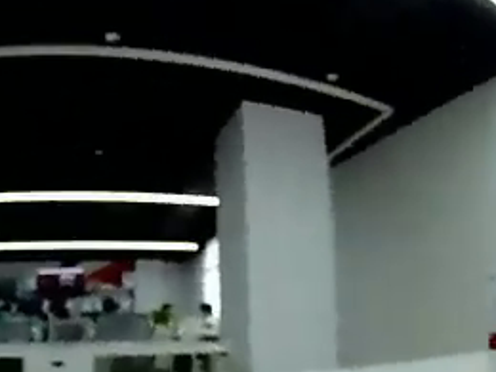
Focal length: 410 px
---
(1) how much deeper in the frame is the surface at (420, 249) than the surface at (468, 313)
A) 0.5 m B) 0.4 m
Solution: A)
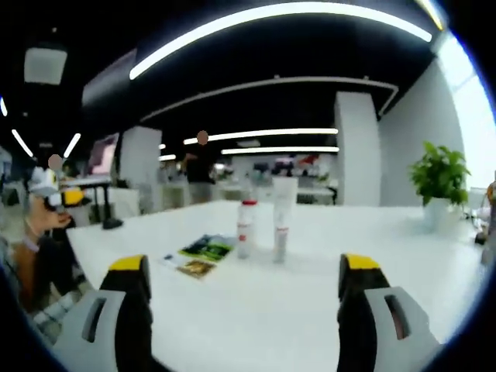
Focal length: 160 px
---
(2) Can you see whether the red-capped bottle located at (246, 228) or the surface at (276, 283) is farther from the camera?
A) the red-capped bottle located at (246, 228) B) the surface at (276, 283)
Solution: A)
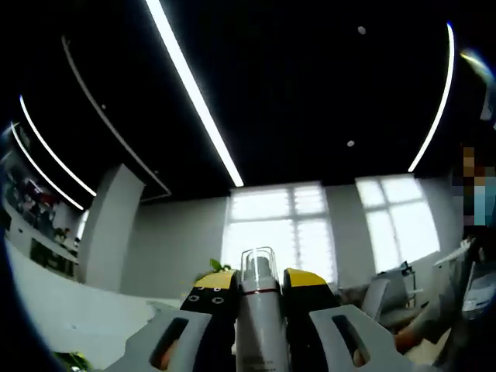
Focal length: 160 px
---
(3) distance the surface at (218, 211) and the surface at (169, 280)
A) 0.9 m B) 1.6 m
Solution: B)
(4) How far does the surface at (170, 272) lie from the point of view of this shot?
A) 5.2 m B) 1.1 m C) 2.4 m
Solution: C)
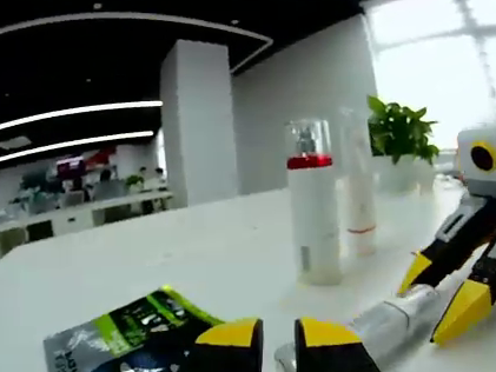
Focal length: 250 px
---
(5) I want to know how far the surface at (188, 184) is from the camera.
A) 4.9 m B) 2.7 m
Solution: B)
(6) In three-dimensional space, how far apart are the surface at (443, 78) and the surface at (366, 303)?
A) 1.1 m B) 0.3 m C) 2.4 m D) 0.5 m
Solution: C)
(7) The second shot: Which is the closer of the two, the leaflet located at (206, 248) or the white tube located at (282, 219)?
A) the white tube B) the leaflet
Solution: A)
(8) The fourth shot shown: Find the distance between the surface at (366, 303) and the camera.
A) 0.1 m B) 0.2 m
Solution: B)
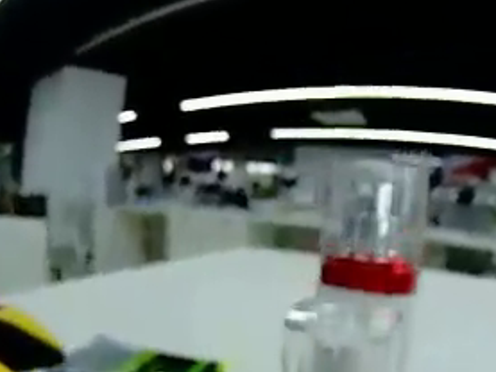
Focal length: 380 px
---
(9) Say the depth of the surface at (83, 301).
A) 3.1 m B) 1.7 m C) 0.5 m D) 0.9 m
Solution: C)
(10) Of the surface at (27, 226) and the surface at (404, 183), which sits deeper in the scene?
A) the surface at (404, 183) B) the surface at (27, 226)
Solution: B)
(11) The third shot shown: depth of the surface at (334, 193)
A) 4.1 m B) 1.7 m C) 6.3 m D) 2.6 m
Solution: D)
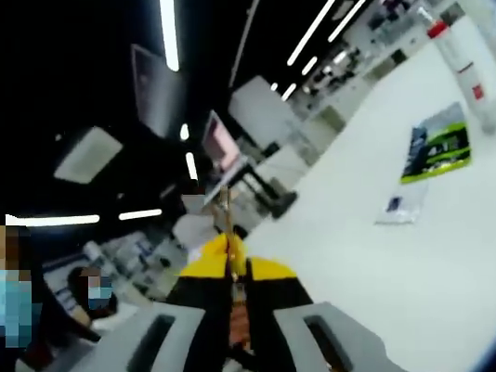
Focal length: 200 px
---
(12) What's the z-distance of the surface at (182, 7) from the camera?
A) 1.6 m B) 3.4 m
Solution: A)
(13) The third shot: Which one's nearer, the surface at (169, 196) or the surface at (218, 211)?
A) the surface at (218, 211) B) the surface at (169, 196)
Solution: A)
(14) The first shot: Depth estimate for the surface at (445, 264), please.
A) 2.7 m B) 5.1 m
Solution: A)
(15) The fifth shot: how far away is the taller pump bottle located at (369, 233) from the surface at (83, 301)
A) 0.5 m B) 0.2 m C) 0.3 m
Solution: A)
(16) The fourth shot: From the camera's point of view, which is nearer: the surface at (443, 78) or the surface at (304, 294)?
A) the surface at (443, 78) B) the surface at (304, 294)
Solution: B)
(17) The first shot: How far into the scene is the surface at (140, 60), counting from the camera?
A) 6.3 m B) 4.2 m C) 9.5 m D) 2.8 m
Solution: D)
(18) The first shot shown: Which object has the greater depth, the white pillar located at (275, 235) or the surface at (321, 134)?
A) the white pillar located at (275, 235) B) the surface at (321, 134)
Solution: B)
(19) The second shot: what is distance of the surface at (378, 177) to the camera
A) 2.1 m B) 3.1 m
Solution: A)
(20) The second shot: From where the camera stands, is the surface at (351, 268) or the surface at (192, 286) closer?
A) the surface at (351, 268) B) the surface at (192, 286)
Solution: A)
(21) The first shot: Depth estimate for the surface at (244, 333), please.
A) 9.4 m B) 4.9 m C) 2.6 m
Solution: C)
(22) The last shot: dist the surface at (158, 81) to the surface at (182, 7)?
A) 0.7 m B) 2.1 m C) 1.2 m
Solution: B)
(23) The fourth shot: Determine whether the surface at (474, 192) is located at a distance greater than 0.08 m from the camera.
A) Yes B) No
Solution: A)
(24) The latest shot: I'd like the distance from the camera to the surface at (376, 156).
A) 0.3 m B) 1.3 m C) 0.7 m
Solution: A)
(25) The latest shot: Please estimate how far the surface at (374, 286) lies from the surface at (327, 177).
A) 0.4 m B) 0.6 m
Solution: A)
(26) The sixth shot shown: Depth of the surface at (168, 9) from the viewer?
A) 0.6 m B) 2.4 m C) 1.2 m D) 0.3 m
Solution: C)
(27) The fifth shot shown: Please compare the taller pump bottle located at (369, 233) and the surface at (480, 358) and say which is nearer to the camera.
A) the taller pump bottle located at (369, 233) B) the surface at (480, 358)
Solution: A)
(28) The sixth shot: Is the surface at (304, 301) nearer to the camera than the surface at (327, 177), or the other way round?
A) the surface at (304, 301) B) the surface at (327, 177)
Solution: A)
